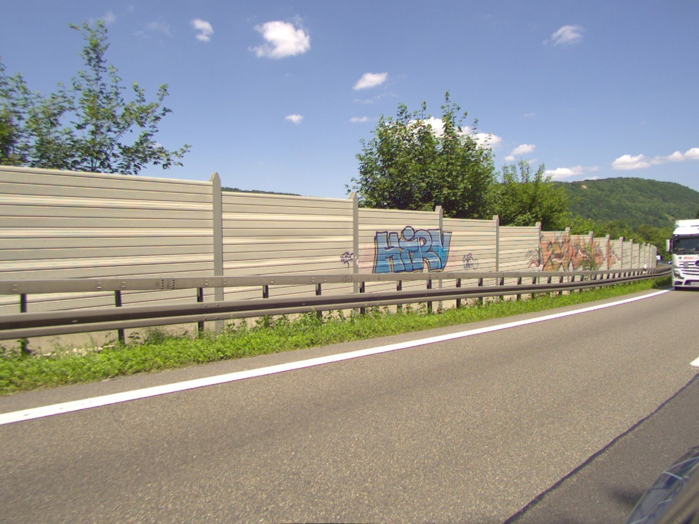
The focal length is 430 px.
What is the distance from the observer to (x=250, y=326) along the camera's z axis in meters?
7.90

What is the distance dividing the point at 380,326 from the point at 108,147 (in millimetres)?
7273

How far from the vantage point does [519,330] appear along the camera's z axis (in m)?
9.85

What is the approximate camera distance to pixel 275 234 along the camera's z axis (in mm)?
9860

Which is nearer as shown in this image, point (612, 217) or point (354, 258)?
point (354, 258)

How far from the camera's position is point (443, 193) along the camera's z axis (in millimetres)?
17174

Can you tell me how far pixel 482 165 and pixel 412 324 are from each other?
9385mm

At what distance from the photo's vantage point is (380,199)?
17229 mm

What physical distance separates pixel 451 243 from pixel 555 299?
14.1 ft

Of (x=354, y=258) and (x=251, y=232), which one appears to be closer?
(x=251, y=232)

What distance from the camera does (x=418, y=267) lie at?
13637 millimetres

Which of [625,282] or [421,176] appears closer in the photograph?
[421,176]

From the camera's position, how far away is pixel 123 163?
33.0 ft

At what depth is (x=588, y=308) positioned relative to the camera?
14667 millimetres

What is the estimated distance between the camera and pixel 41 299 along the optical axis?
22.5 ft

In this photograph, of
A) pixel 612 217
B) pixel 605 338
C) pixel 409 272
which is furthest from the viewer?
pixel 612 217

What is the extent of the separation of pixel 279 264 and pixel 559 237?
16.7 m

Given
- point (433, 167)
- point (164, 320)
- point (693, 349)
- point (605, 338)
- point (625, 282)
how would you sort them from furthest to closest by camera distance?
1. point (625, 282)
2. point (433, 167)
3. point (605, 338)
4. point (693, 349)
5. point (164, 320)

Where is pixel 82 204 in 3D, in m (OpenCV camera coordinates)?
(-4.56, -0.94, 7.18)

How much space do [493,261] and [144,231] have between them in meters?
13.0

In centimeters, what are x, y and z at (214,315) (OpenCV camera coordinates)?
(-226, 85, 718)

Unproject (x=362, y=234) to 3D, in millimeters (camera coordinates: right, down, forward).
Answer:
(336, -712, 11812)

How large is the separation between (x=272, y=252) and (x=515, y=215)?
18441mm
